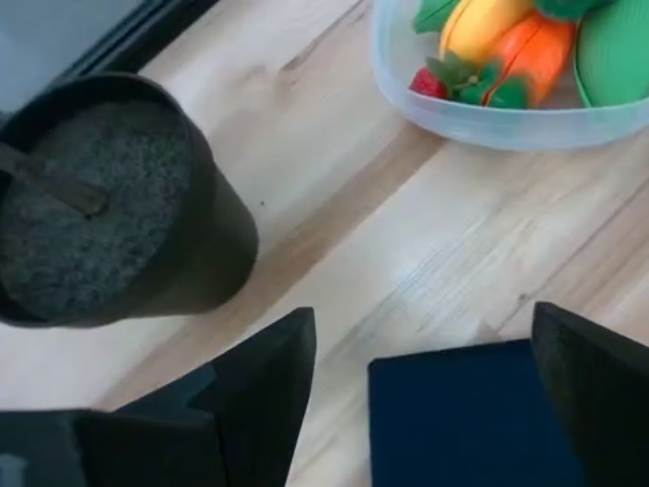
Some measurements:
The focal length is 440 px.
[request] If you stood in front of the camera looking at it, would the dark pot located at 92,203 be on your left?
1) yes 2) no
[reply] 2
[request] Which side of the image, left or right, is farther from the dark folded cloth located at 469,414?
1) left 2) right
[reply] 1
[request] If you were aiming the camera, would you swing it left or right to put the dark folded cloth located at 469,414 dead centre?
1) right 2) left
[reply] 1
